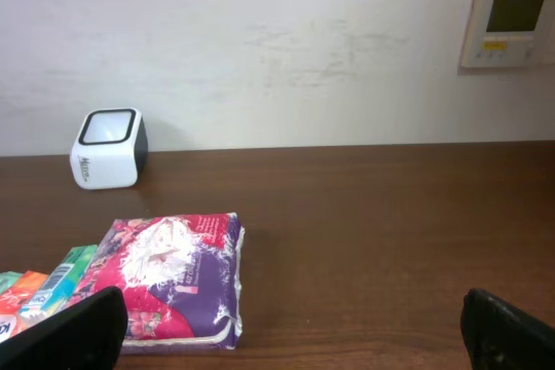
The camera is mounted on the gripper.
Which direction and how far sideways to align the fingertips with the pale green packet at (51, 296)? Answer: Left 7.2 inches.
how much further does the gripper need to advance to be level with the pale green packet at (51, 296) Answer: Around 4.7 inches.
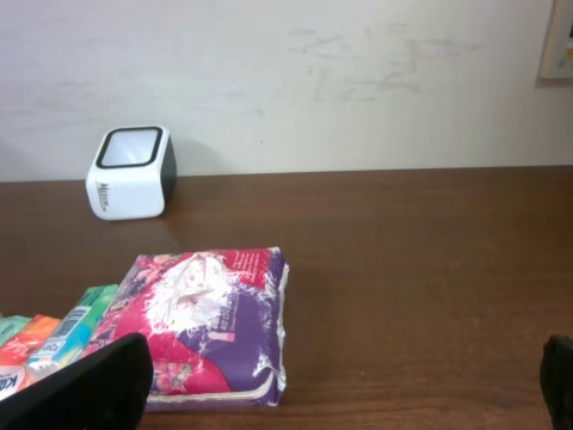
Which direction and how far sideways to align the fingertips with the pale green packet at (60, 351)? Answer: Left 7.2 inches.
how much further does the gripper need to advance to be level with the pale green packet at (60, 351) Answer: Around 4.5 inches.
